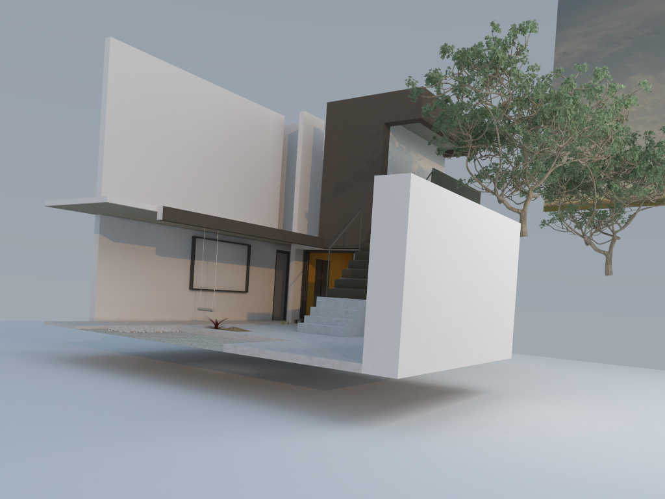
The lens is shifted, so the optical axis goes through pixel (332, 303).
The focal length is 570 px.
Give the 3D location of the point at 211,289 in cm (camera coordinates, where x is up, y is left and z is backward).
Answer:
(35, 300, -1422)

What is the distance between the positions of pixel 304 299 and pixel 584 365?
8.12 m

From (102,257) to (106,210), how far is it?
1.24 meters

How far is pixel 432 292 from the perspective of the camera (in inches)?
284

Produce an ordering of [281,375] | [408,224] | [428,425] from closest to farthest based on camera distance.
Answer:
[408,224]
[428,425]
[281,375]

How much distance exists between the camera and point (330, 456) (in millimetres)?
5537

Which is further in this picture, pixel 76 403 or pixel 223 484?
pixel 76 403

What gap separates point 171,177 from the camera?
1313 centimetres

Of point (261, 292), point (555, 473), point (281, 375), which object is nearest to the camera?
point (555, 473)

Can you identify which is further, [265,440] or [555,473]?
[265,440]

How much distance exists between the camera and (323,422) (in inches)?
275

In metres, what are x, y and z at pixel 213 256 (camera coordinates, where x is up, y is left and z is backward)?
(1.19, 2.97, -14.34)

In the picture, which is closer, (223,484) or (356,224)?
(223,484)

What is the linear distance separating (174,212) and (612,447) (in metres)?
8.24

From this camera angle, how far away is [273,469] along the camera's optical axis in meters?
5.02

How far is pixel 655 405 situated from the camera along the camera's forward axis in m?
9.86

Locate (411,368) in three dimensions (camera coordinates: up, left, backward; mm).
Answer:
(-769, -943, -6854)

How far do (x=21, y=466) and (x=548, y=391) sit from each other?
8.95m

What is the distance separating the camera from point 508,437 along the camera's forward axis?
22.3ft

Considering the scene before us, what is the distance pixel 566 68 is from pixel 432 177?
13.6 metres

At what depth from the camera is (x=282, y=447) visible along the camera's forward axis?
5726 mm

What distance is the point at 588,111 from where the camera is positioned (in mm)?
10101

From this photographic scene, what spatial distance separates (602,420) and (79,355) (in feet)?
31.4
